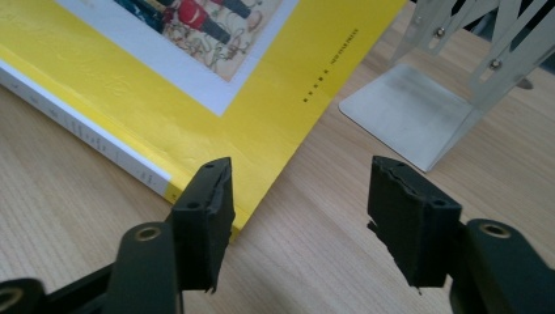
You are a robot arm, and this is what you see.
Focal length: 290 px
Prompt: I'd like the distance from the camera to the rack located at <406, 114>. [millimetres] No need to be exact.
Response: 243 millimetres

Prompt: Which is nearer in depth, point <92, 107> or point <381, 94>?
Response: point <92, 107>

Prompt: I need the actual distance from the rack located at <406, 114> to point <221, 285>, not the on-screen one. [millimetres] No need to be exact.
Response: 203 millimetres

Prompt: If I'm looking through this camera, how far away is point <271, 93> in millimetres? No need to be exact.
Response: 152 millimetres

Prompt: Could you check if point <22, 41> is closer to the camera than 300 millimetres?
Response: yes

Prompt: Say how far point <22, 41> is from point <384, 105>. [millimetres] No need to be exact.
Response: 248 millimetres

Prompt: What depth would a depth sensor at the camera report for point <384, 105> in millimetres? No need to be exact.
Response: 245 millimetres

